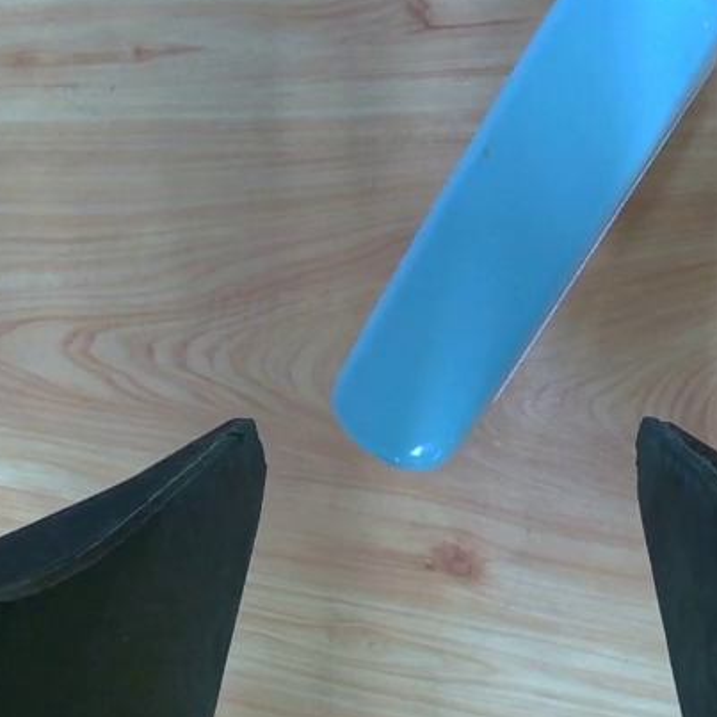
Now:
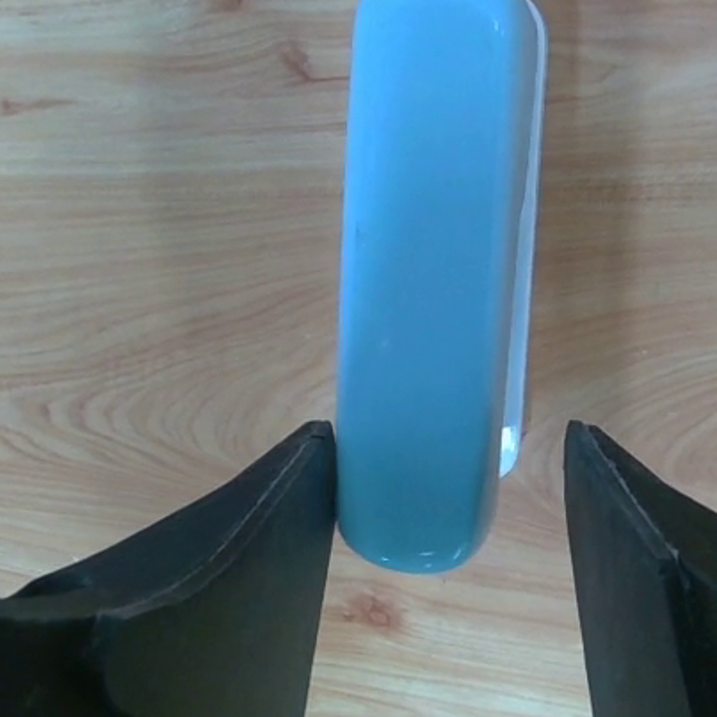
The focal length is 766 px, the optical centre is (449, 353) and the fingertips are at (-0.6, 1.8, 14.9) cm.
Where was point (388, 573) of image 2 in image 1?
[470, 522]
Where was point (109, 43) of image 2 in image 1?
out of view
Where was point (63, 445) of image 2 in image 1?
[163, 385]
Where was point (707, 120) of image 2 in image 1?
out of view
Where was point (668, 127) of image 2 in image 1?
out of view
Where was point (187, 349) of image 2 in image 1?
[292, 291]
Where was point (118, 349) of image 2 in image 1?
[225, 290]
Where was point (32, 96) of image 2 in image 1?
[164, 44]
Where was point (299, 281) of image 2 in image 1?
[404, 226]
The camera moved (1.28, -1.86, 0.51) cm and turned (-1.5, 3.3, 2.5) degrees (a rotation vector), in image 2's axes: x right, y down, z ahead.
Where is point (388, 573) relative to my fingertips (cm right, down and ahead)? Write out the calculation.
Match in image 1: (470, 522)
Lens distortion: small
Corrected for the turn = (470, 522) rotated by (1.5, -3.3, -2.5) degrees = (433, 501)
Disparity in y = 501 - 573 = -72 px
Pixels from centre = 501 - 353 = 148 px
Depth = (focal length * move down - pixels from centre * move ahead) / disparity = (766 * (-1.86) - 148 * 0.51) / (-72) = (-1424.76 - 75.48) / (-72) = -1500.24 / (-72) = 20.8 cm
Right of the camera = (x - centre x) * depth / focal length = (388 - 449) * 20.8 / 766 = -1.7 cm
Down from the camera = (y - centre y) * depth / focal length = (573 - 353) * 20.8 / 766 = 6.0 cm
Offset = (right, down, depth) - fingertips = (-1.7, 6.0, 20.8) - (-0.6, 1.8, 14.9) = (-1.1, 4.2, 5.9) cm
Would the fingertips close on that exact spot? no
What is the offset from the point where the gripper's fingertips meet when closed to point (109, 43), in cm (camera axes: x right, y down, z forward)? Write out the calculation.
Match in image 1: out of view, so can't triangulate
Depth by eye ≈ 17.0 cm
Right of the camera = (x - centre x) * depth / focal length = (109 - 449) * 17.0 / 766 = -7.5 cm
Down from the camera = (y - centre y) * depth / focal length = (43 - 353) * 17.0 / 766 = -6.9 cm
Offset = (right, down, depth) - fingertips = (-7.5, -6.9, 17.0) - (-0.6, 1.8, 14.9) = (-6.9, -8.7, 2.1) cm
Would the fingertips close on that exact spot? no
